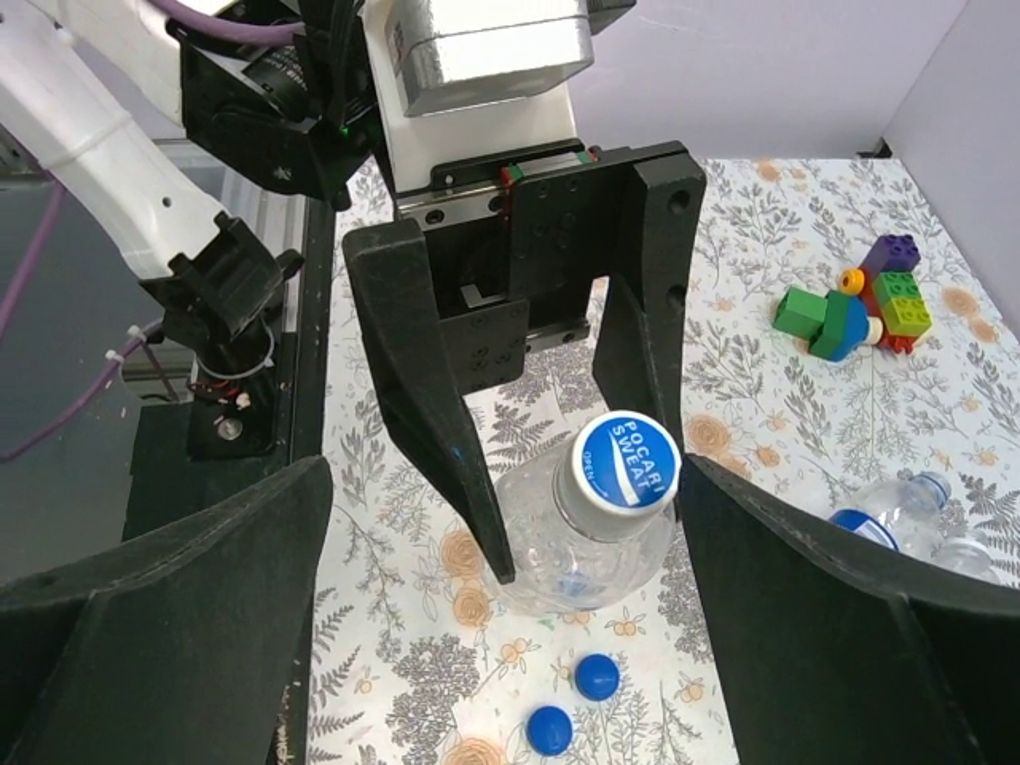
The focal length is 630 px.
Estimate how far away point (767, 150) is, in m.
0.833
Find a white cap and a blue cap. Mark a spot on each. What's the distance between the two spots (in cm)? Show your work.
White cap: pixel (617, 477), depth: about 16.0 cm
Blue cap: pixel (550, 732), depth: about 41.4 cm
Offset in the image plane: about 20.6 cm
Depth offset = 41.4 - 16.0 = 25.4 cm
Total distance = sqrt(offset in the image plane^2 + depth offset^2) = sqrt(20.6^2 + 25.4^2) = 32.7 cm
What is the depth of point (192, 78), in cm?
26.2
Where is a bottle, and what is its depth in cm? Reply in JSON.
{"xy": [590, 518], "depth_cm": 16.5}
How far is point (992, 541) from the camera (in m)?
0.523
